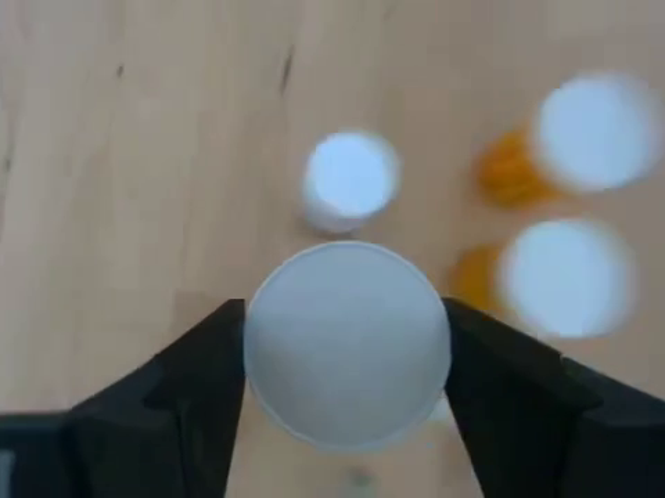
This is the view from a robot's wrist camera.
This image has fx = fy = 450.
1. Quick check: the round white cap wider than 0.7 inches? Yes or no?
Yes.
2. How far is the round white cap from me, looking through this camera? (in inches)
Somewhere near 3.5 inches.
